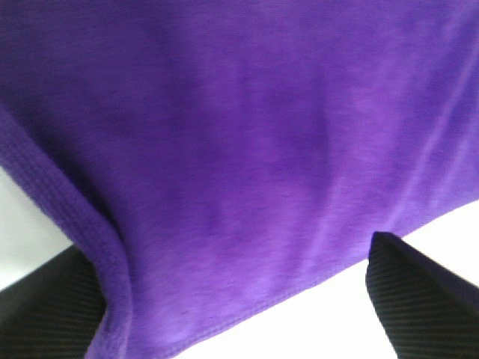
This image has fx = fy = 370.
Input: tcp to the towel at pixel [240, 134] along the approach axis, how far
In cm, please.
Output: 1.5
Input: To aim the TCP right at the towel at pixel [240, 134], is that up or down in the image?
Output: up
